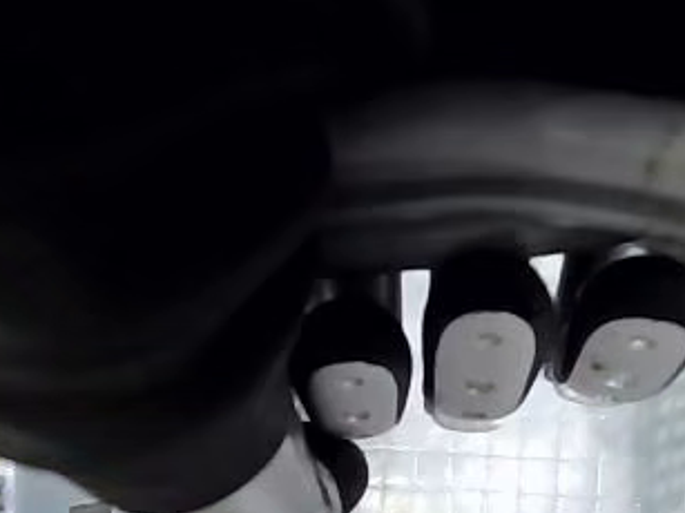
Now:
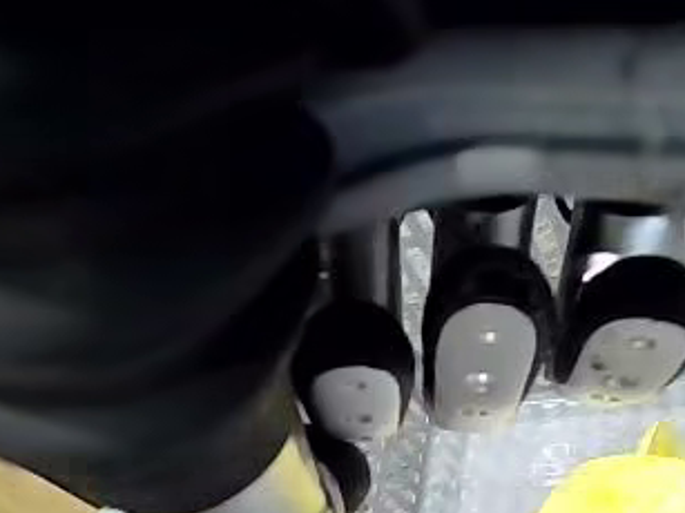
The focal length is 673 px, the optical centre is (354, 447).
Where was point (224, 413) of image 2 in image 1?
on the gripper
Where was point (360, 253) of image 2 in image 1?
on the gripper
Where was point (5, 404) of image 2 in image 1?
on the gripper
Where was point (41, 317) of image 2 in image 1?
on the gripper
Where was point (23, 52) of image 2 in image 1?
on the gripper
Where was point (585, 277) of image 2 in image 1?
on the gripper
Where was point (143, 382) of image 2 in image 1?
on the gripper
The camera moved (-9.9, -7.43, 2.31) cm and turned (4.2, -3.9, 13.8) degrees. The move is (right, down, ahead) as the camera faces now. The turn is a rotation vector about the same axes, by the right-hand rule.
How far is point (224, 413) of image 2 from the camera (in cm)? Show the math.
Same point in image 1: it moves with the camera, so can't triangulate
Depth ~ 7.0 cm
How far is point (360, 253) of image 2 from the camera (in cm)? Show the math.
Same point in image 1: it moves with the camera, so can't triangulate
Depth ~ 9.0 cm
